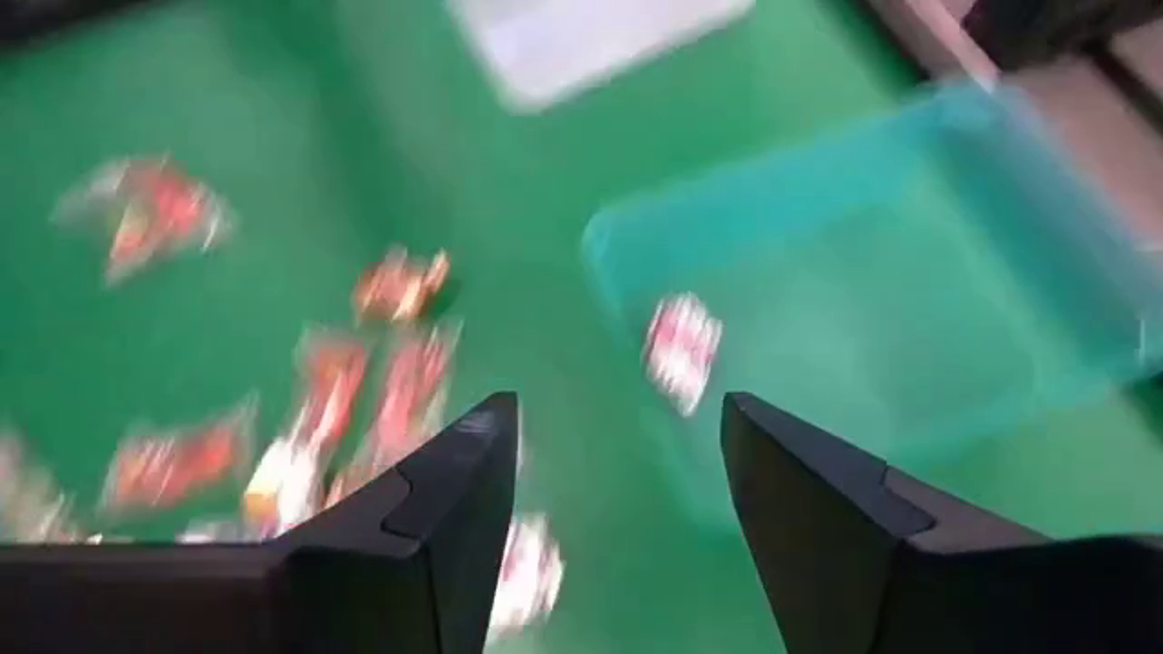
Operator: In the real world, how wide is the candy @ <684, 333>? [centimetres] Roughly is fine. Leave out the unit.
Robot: 3
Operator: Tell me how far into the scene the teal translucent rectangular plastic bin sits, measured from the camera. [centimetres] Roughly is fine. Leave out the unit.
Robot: 28
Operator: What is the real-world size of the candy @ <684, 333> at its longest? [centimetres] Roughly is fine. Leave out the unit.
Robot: 5
